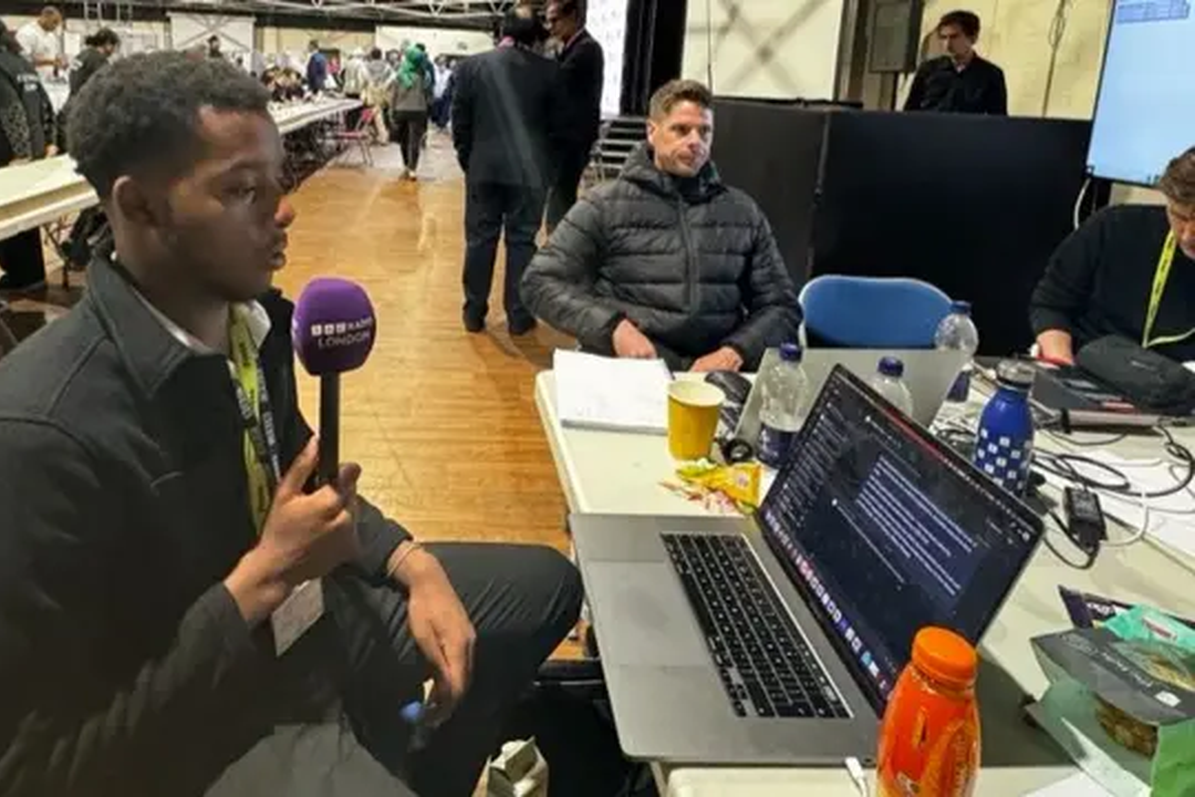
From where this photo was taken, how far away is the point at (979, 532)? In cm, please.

115

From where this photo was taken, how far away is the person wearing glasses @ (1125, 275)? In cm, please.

250

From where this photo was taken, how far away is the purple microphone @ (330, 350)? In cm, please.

136

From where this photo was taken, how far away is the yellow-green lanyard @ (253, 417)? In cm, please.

139

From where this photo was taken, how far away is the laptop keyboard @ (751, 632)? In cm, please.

131

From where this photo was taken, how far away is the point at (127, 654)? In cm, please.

121

